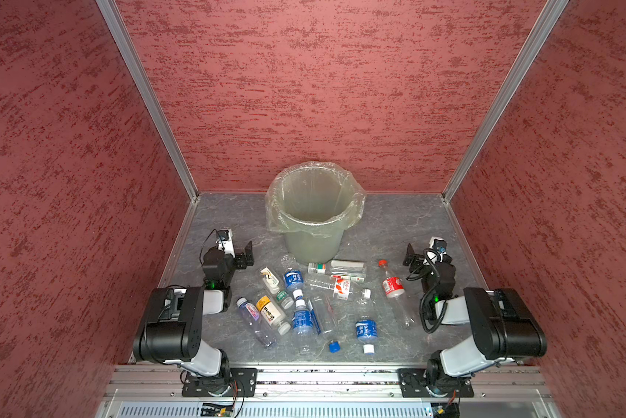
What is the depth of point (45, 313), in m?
0.569
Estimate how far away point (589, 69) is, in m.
0.642
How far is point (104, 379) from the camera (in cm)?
74.5
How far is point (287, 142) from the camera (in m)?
1.057
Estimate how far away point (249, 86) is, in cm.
88.2
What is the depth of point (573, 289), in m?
0.677
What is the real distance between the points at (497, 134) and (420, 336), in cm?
75.7
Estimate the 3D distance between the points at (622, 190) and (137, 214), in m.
1.272
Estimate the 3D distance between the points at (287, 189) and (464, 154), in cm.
74.8
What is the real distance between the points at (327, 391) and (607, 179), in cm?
85.9
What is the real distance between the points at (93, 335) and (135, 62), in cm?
79.3
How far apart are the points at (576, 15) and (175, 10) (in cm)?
104.5
